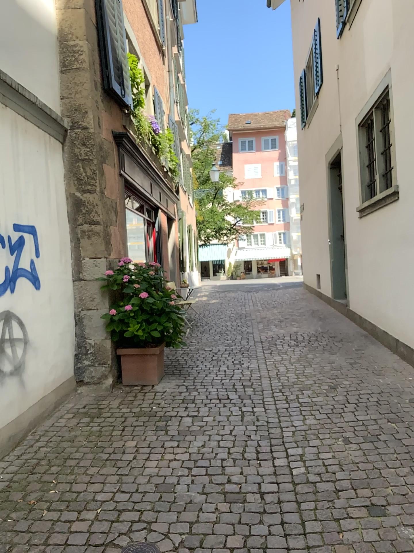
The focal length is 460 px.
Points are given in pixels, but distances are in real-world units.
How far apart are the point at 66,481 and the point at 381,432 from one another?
2173 millimetres

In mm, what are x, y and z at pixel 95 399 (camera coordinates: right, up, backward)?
(-1061, -1170, -4344)

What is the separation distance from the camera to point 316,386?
445 cm

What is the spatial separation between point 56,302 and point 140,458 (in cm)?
174

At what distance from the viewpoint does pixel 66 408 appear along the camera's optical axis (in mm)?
4125

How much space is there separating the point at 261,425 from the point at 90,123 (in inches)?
137

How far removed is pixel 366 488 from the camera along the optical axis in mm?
2627

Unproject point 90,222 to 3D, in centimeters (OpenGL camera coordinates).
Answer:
(-121, 54, -477)

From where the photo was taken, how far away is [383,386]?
432 cm

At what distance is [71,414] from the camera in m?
3.97

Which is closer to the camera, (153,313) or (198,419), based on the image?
(198,419)

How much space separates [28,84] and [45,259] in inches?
58.3

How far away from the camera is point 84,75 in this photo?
4766 millimetres

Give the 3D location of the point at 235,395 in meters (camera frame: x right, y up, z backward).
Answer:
(0.26, -1.13, -4.35)

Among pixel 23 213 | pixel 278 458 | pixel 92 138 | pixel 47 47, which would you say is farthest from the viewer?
pixel 92 138

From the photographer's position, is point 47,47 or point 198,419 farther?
point 47,47

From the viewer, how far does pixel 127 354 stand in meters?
4.73

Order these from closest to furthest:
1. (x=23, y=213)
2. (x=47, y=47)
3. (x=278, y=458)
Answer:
(x=278, y=458) < (x=23, y=213) < (x=47, y=47)

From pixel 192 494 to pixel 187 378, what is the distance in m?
2.24

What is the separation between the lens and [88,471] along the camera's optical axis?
9.82 ft

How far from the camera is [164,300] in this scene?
4941 millimetres

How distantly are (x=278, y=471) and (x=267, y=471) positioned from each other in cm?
7

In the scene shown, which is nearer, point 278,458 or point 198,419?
point 278,458
